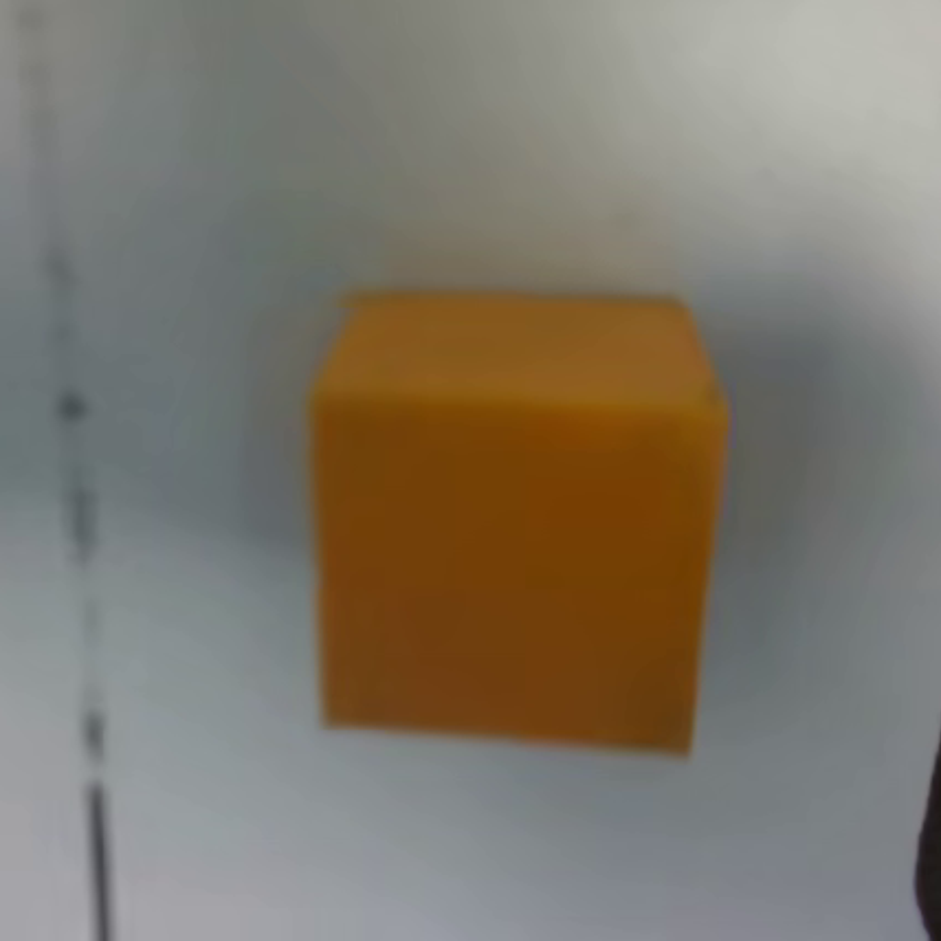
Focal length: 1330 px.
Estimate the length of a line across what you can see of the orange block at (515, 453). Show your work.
Real span ≈ 5.8 cm
Edge pixels: (494, 735), (528, 294)
Apparent span = √((528 - 494)² + (735 - 294)²) = 442 px
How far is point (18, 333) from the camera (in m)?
0.190
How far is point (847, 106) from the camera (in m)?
0.161
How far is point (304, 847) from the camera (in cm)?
22.2
